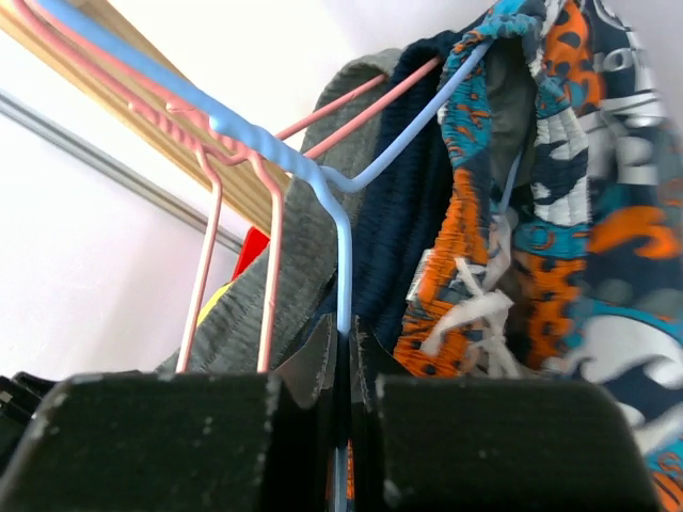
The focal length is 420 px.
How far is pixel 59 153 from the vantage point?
730 millimetres

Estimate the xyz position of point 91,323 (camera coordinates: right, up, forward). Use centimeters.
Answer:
(-47.3, -11.6, 76.7)

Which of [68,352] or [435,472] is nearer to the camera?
[435,472]

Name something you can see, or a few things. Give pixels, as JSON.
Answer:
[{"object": "printed shorts", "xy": [555, 204]}, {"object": "blue hanger", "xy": [342, 257]}]

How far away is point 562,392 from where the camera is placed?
0.033 m

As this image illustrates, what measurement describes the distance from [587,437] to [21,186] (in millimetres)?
874

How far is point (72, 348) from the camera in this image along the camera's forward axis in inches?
29.16

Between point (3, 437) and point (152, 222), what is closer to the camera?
point (3, 437)

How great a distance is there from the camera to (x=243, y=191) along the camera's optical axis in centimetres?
29.4

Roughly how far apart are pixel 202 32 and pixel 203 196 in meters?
0.458

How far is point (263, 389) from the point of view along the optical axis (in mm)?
34

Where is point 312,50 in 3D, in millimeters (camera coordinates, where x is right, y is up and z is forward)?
(-36, 236, 460)

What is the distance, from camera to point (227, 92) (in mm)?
559

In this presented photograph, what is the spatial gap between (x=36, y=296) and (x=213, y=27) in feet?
1.812

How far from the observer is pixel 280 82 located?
518 mm

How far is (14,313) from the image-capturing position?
0.675m

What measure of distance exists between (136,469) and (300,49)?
19.80 inches

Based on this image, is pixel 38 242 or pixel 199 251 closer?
pixel 38 242
